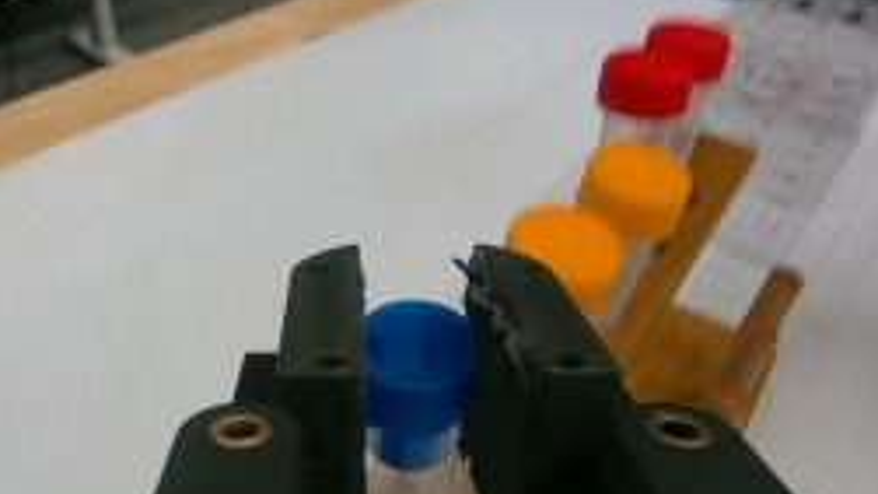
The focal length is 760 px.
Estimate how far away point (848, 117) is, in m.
0.294
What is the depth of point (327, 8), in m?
0.600
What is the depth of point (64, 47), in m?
1.935
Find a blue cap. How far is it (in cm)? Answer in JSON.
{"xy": [418, 331], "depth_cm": 9.9}
